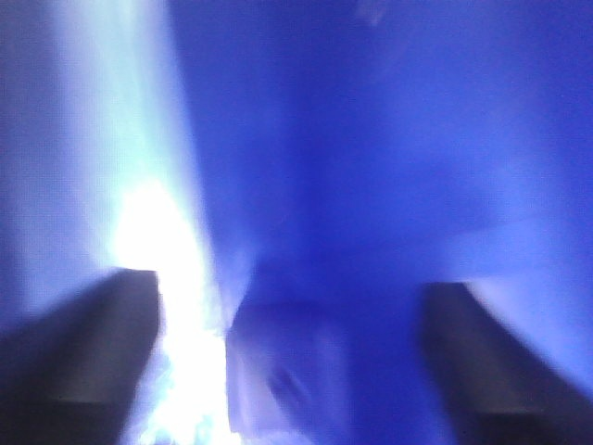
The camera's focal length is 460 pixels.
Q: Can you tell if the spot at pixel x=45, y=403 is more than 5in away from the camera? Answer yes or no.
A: No
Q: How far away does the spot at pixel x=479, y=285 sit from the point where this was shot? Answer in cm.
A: 22.9cm
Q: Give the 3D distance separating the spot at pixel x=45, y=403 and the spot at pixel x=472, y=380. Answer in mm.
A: 69mm
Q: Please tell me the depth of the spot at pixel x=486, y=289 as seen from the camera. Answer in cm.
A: 22.8cm
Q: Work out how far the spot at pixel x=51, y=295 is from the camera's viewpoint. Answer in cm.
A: 23.4cm
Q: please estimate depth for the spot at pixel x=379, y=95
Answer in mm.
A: 253mm
